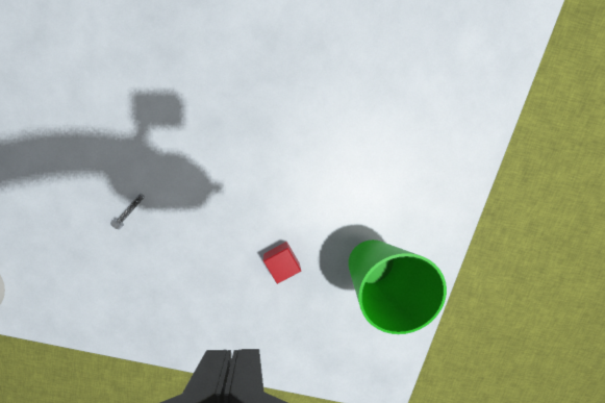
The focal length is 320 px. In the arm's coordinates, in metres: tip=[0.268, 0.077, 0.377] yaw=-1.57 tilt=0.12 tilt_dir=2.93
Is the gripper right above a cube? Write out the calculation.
Cube: pixel (281, 262)
Where the gripper would land: (263, 218)
Offset right in the picture ≈ 0.023 m
Offset up in the picture ≈ -0.051 m
Picture right, in the arm's axes = (cos(yaw), sin(yaw)) = (cos(-1.57), sin(-1.57)) = (0.001, -1.000)
Picture up, in the arm's axes = (-sin(yaw), cos(yaw)) = (1.000, 0.001)
Move = offset right × picture right + offset up × picture up = 0.023 × (0.001, -1.000) + (-0.051) × (1.000, 0.001) = (-0.051, -0.023) m
Target = tip + move = (0.268, 0.077) + (-0.051, -0.023) = (0.217, 0.054) m
Distance to move = √((-0.051)² + (-0.023)²) = 0.056 m
Lined up (within 0.02 m)? 0.056 ≥ 0.02, so no
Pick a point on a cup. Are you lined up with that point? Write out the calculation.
Cup: pixel (396, 286)
Where the gripper would land: (263, 218)
Offset right in the picture ≈ 0.170 m
Offset up in the picture ≈ -0.086 m
Picture right, in the arm's axes = (cos(yaw), sin(yaw)) = (cos(-1.57), sin(-1.57)) = (0.001, -1.000)
Picture up, in the arm's axes = (-sin(yaw), cos(yaw)) = (1.000, 0.001)
Move = offset right × picture right + offset up × picture up = 0.170 × (0.001, -1.000) + (-0.086) × (1.000, 0.001) = (-0.086, -0.170) m
Target = tip + move = (0.268, 0.077) + (-0.086, -0.170) = (0.182, -0.093) m
Distance to move = √((-0.086)² + (-0.170)²) = 0.191 m
Lined up (within 0.02 m)? 0.191 ≥ 0.02, so no
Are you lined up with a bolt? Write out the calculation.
Bolt: pixel (126, 212)
Where the gripper would land: (263, 218)
Offset right in the picture ≈ -0.177 m
Offset up in the picture ≈ 0.012 m
Picture right, in the arm's axes = (cos(yaw), sin(yaw)) = (cos(-1.57), sin(-1.57)) = (0.001, -1.000)
Picture up, in the arm's axes = (-sin(yaw), cos(yaw)) = (1.000, 0.001)
Move = offset right × picture right + offset up × picture up = -0.177 × (0.001, -1.000) + 0.012 × (1.000, 0.001) = (0.012, 0.177) m
Target = tip + move = (0.268, 0.077) + (0.012, 0.177) = (0.280, 0.254) m
Distance to move = √(0.012² + 0.177²) = 0.177 m
Lined up (within 0.02 m)? 0.177 ≥ 0.02, so no
